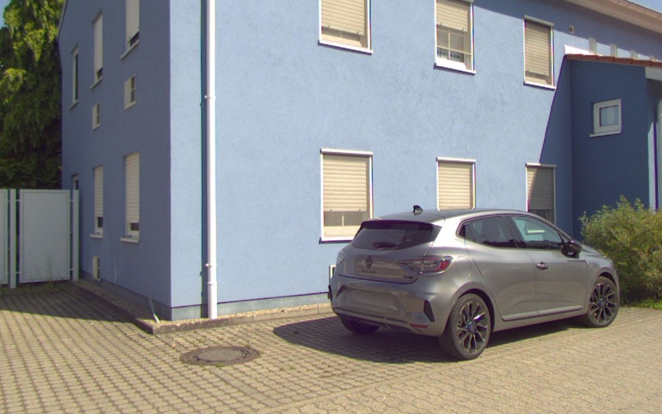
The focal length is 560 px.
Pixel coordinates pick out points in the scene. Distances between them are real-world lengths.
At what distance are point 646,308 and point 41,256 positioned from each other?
10.6m

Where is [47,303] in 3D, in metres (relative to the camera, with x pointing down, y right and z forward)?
(1.44, -4.43, 8.49)

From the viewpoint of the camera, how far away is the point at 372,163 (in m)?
8.62

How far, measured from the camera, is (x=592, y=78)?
11.3m

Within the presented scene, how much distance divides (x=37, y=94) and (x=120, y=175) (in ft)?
22.2

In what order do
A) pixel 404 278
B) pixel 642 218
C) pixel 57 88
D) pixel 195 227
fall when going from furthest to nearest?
pixel 57 88, pixel 642 218, pixel 195 227, pixel 404 278

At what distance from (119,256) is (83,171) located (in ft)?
10.9

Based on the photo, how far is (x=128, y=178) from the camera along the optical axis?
28.4 ft

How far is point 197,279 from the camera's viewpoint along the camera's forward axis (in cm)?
692

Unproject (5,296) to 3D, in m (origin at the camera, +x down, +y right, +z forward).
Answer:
(1.45, -5.49, 9.15)

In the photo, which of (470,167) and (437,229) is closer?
(437,229)

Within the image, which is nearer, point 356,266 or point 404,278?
point 404,278

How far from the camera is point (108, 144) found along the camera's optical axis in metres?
9.40

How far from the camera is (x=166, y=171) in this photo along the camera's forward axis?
6898mm

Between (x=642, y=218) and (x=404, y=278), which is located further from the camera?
(x=642, y=218)

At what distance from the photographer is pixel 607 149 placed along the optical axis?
436 inches

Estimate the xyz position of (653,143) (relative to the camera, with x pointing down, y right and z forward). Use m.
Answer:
(-1.12, 5.87, 10.45)

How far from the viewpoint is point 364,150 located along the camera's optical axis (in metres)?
8.43

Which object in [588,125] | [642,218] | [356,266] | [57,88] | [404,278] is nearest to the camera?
[404,278]

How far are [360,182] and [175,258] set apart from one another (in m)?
3.08

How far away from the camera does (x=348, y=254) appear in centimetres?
600

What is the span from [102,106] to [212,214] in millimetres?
4320

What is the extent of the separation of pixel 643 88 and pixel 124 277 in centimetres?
974
